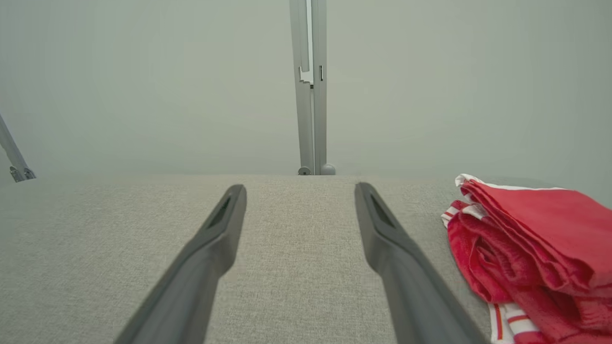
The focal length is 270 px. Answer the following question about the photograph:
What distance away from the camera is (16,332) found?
219 millimetres

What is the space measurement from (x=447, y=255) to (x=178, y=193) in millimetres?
374

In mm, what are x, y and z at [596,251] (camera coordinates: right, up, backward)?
(197, -54, -187)

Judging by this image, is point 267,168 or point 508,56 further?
point 267,168

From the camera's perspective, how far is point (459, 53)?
1.986 feet

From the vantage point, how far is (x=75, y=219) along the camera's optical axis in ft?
1.195

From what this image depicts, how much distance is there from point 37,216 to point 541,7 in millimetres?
976

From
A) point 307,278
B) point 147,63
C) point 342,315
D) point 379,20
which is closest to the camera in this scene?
point 342,315

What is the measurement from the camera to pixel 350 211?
36.0cm

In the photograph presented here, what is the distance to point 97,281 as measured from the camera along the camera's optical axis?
0.265 metres

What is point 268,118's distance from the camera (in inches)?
28.14

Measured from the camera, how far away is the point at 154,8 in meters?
0.614

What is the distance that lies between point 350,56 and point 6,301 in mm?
686

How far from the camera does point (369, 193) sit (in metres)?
0.103

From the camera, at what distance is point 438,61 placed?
61.7 cm

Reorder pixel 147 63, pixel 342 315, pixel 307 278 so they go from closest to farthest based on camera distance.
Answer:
pixel 342 315 < pixel 307 278 < pixel 147 63

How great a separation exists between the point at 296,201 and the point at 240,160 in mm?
440

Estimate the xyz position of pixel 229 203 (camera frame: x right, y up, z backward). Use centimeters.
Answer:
(-2.8, -1.2, -10.0)

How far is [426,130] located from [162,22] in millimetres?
693

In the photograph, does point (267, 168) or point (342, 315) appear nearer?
point (342, 315)

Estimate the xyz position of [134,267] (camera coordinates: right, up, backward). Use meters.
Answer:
(-0.183, -0.103, -0.280)

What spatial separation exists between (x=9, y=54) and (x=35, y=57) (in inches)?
3.58

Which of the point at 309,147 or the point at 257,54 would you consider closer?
the point at 257,54
